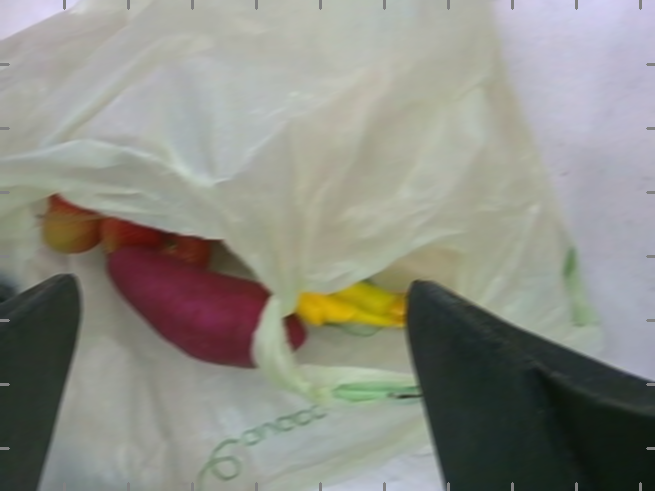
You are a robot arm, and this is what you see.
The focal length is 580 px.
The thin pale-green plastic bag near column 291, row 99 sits 7.7 cm from the gripper's fingertips.
